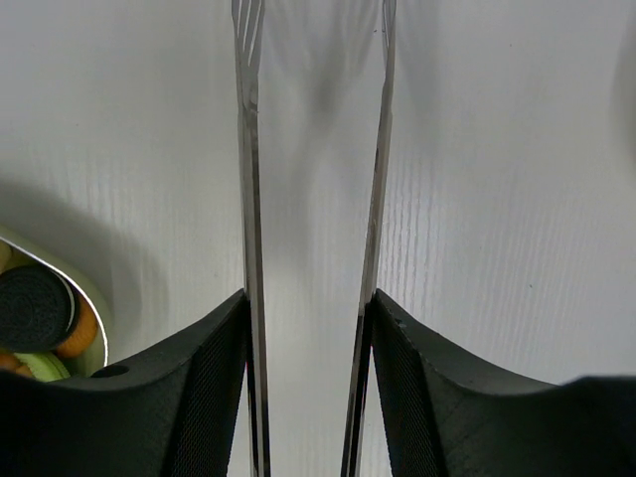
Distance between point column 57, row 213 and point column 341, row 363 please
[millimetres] 183 mm
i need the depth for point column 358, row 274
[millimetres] 227 mm
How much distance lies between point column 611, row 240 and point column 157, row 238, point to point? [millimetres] 266 mm
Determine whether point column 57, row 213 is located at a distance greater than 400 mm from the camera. No
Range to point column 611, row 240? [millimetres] 231 mm
